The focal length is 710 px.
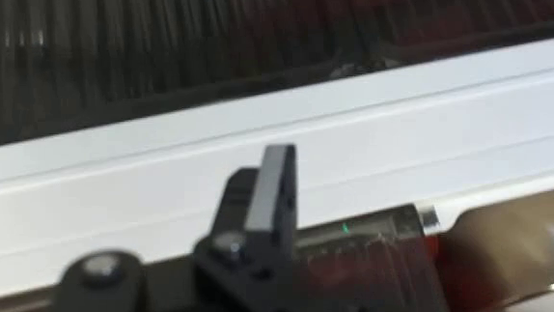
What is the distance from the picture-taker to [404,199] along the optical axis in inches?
11.04

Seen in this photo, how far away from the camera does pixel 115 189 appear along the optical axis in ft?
0.970

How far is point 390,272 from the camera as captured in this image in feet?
0.917

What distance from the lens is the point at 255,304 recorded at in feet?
0.343

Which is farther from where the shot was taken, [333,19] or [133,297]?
[333,19]

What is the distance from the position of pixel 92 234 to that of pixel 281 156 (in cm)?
15.6

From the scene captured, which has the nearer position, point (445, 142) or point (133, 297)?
point (133, 297)

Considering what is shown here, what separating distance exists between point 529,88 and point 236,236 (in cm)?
21.2

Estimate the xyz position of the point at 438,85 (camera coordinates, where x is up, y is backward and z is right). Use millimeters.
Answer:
(30, -297, 69)

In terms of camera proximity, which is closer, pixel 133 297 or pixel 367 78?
pixel 133 297

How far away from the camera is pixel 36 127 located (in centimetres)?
30.6

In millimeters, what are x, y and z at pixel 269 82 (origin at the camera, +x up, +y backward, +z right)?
(32, -307, -3)

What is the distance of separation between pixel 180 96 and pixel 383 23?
9.6 cm

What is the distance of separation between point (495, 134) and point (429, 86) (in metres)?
0.034

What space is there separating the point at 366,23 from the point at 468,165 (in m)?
0.081

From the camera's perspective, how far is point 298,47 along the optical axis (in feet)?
1.025

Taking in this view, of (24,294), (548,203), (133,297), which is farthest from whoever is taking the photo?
(548,203)

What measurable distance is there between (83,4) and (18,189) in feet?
0.291

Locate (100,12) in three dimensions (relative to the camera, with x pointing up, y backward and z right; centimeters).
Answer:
(6.6, -32.7, -7.9)

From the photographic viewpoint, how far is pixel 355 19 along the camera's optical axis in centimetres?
31.7

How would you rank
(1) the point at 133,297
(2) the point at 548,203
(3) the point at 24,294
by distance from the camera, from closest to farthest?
(1) the point at 133,297
(3) the point at 24,294
(2) the point at 548,203

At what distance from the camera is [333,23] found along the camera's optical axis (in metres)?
0.317

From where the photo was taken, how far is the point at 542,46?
0.303 metres
